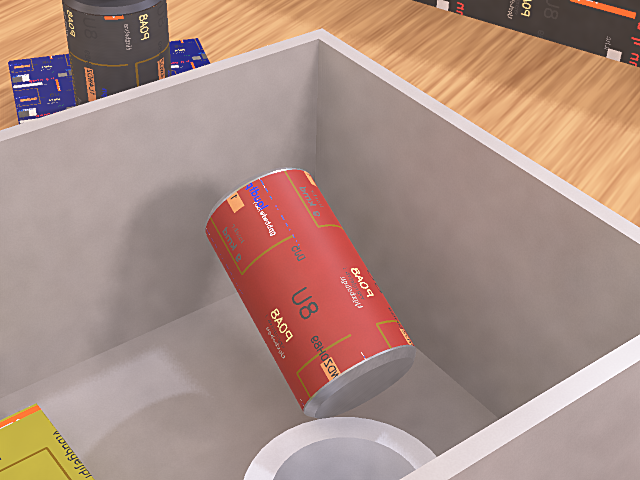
the surface at x=591, y=408/the surface at x=565, y=235 farther from lens: surface at x=565, y=235
deeper object, the can seen at x=308, y=292 vs the surface at x=192, y=53: surface at x=192, y=53
Euclidean distance the surface at x=560, y=309 to the can seen at x=308, y=292 (cm): 13
depth to the surface at x=560, y=309 (cm): 53
line length the surface at x=192, y=53 to the surface at x=93, y=161 (cm): 36
camera depth of the surface at x=361, y=214 (cm): 66
